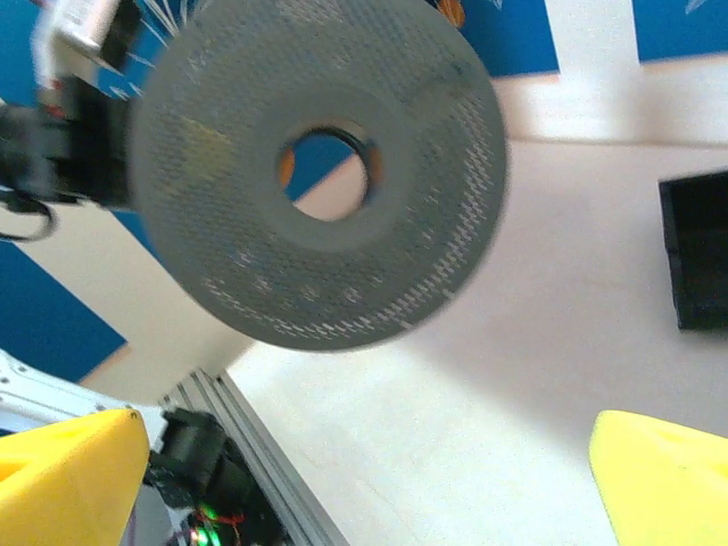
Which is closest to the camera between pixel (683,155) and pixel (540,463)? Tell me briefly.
Going with pixel (540,463).
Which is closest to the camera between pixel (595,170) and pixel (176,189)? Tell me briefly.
Going with pixel (176,189).
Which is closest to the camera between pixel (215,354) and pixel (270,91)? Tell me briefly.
Going with pixel (270,91).
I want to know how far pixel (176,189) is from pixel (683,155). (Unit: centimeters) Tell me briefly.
About 70.6 cm, straight-line.
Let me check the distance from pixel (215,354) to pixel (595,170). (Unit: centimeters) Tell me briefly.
Roughly 72.8 cm.
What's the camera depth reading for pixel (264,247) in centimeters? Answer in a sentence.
It's about 23.1 cm away.
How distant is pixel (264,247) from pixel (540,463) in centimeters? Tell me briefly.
Somewhere around 35.2 cm.
